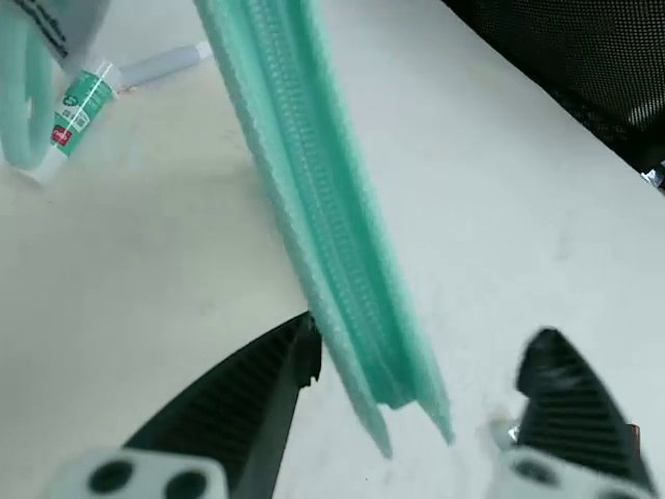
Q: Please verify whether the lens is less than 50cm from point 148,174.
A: yes
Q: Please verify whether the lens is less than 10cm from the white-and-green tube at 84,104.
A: no
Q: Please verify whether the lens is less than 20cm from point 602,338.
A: no
